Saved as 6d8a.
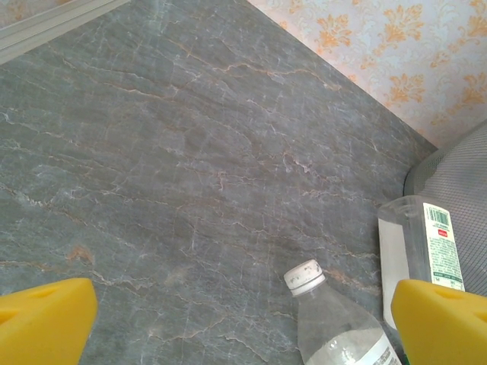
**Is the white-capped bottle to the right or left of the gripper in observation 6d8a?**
right

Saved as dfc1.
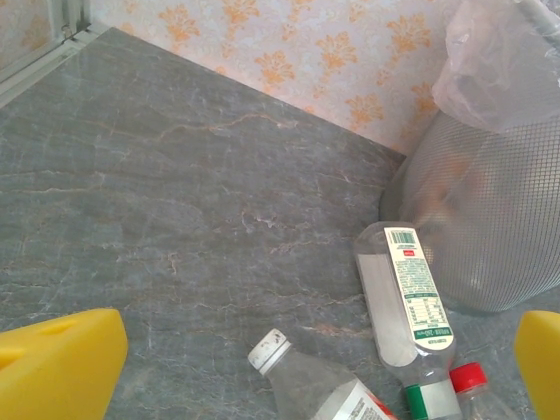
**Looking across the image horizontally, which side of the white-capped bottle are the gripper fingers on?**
left

